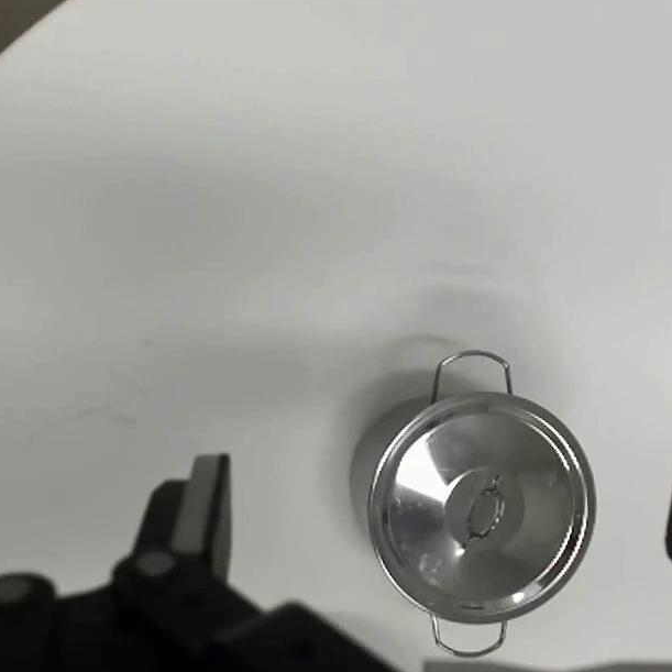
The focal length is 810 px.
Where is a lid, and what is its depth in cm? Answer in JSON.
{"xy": [483, 481], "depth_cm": 34.8}
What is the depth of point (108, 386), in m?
0.39
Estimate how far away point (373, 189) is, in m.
0.40
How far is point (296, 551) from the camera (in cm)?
41.4
